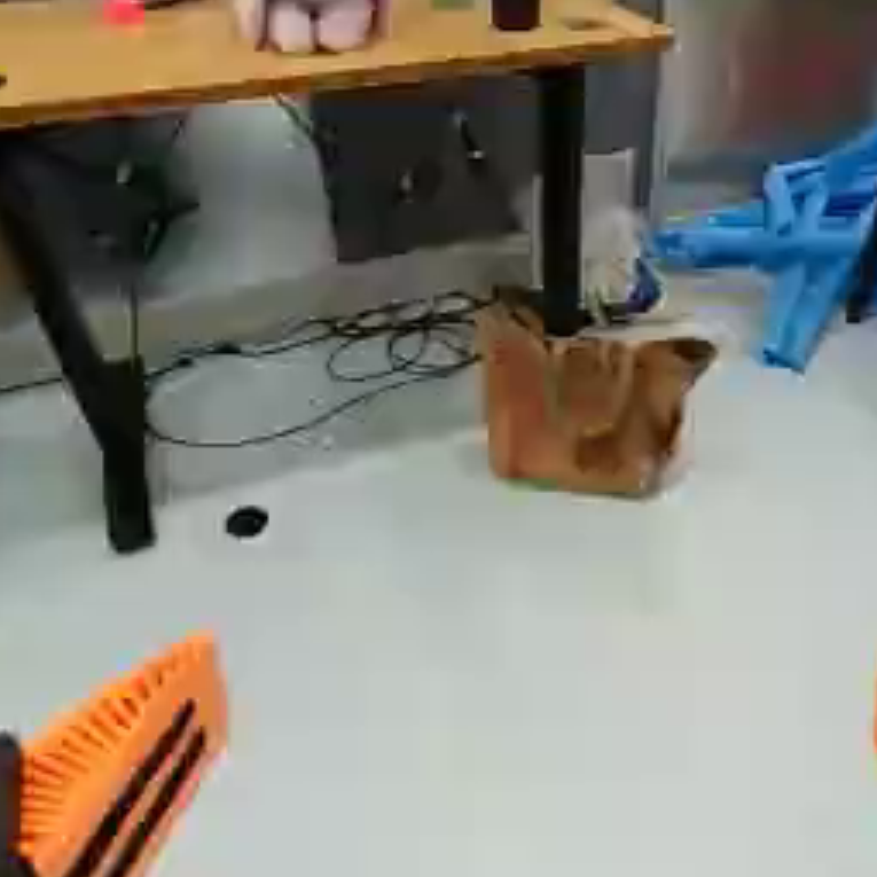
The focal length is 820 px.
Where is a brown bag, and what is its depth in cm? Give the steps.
Position in the image: (586, 414)
Edges: (482, 386), (681, 424)
Size in the image = sqrt((681 - 482)**2 + (424 - 386)**2) = 203 px
Actual size ~ 34.7 cm
Distance from the camera = focal length * actual size / size in the image = 820 * 34.7 / 203 = 140.2 cm
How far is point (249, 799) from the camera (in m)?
1.043
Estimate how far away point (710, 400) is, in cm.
172.0
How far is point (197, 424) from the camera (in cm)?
163.5
